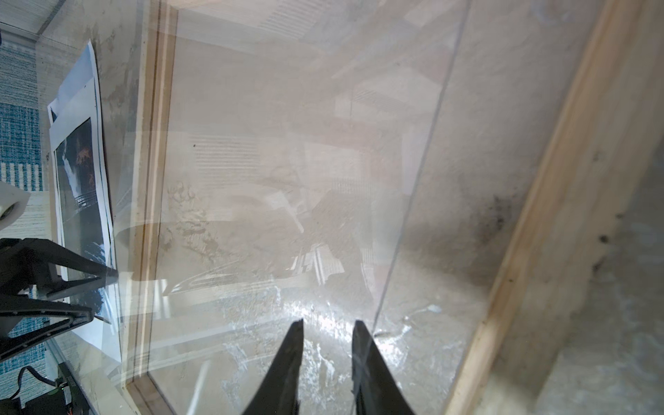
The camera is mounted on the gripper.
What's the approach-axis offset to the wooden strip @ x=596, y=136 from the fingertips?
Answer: 2.3 cm
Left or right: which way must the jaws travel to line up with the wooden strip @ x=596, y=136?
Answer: right
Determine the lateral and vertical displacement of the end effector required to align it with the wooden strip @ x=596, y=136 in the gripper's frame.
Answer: 9.8 cm right; 7.1 cm up
